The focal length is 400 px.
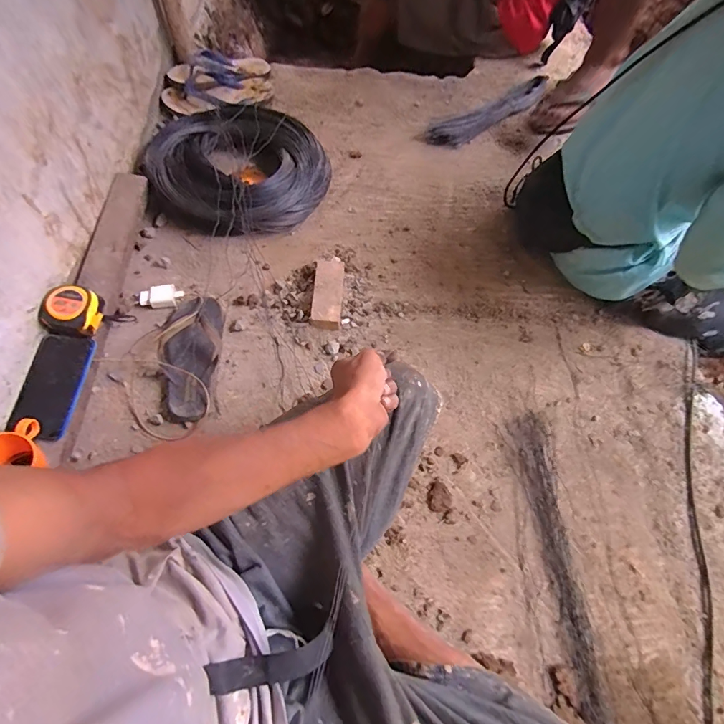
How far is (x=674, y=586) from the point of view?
62.4 centimetres

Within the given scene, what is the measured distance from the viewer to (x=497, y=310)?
0.808 m

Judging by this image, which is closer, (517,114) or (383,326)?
(383,326)

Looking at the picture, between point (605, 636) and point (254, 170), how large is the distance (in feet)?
3.445

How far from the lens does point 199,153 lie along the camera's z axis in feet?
2.621

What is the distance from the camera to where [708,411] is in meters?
0.753

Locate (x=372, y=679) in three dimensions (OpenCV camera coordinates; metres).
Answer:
(0.010, 0.312, 0.394)

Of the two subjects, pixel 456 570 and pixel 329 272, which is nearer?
pixel 456 570

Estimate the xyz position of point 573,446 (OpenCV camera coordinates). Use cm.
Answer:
(37.2, 14.9, 70.6)

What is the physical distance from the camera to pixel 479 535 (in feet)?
2.088

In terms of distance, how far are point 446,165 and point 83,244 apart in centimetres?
77.6

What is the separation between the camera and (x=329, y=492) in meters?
0.445

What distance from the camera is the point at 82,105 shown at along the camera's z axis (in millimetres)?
654

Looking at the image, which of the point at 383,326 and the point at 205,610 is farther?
the point at 383,326

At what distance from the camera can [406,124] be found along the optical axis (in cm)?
100.2

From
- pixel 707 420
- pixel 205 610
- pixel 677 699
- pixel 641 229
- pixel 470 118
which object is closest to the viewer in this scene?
pixel 205 610

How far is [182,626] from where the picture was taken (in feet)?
1.197

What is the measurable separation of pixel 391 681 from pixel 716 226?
715 millimetres

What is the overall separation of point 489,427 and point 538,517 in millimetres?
160

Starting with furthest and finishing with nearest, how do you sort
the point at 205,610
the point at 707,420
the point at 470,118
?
the point at 470,118 → the point at 707,420 → the point at 205,610

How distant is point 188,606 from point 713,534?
795 millimetres

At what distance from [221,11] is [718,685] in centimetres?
197.1

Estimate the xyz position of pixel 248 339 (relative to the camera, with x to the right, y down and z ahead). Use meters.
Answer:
(-0.209, -0.041, 0.738)
